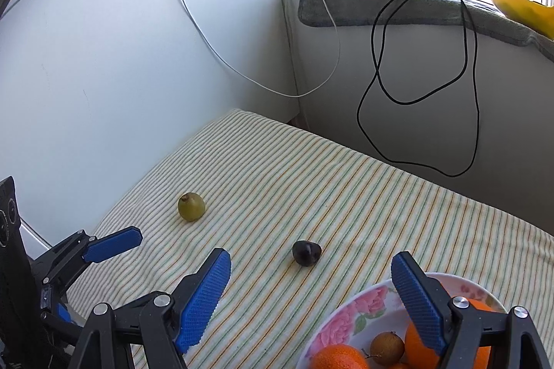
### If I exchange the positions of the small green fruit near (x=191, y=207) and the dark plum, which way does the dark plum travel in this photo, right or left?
left

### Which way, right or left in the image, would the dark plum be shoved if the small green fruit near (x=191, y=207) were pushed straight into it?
right

